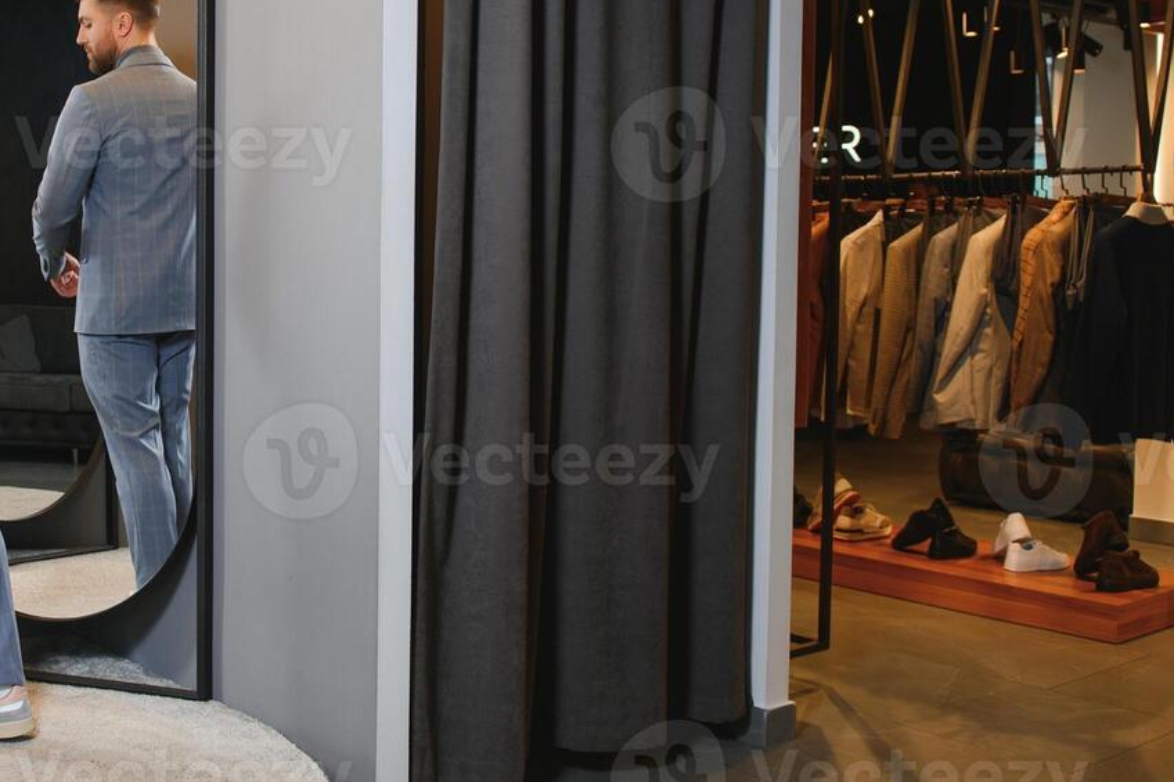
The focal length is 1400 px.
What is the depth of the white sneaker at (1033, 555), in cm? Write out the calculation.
Edge pixels: (998, 555), (1068, 555)
Actual size parallel to the image plane ≈ 25.3 cm
Apparent size = 1068 - 998 = 70 px
Depth = focal length × actual size / apparent size = 1400 × 25.3 / 70 = 506.0 cm
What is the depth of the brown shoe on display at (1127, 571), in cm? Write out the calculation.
Edge pixels: (1093, 579), (1160, 572)
Actual size parallel to the image plane ≈ 23.0 cm
Apparent size = √((1160 - 1093)² + (579 - 572)²) = 67 px
Depth = focal length × actual size / apparent size = 1400 × 23.0 / 67 = 480.6 cm
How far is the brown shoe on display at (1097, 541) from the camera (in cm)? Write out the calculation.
Edge pixels: (1074, 574), (1126, 528)
Actual size parallel to the image plane ≈ 24.7 cm
Apparent size = √((1126 - 1074)² + (574 - 528)²) = 69 px
Depth = focal length × actual size / apparent size = 1400 × 24.7 / 69 = 501.2 cm
